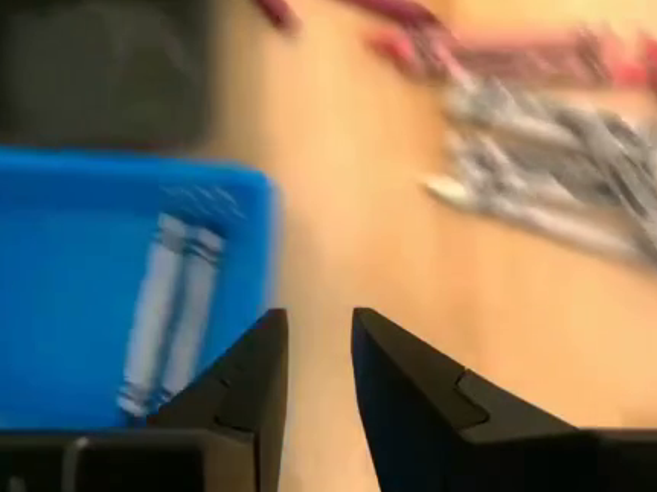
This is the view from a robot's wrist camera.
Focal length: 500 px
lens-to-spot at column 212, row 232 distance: 20 cm
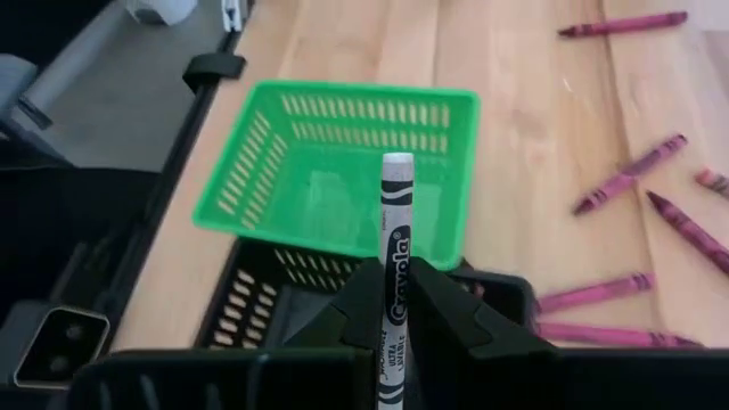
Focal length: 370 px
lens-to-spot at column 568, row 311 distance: 21 cm
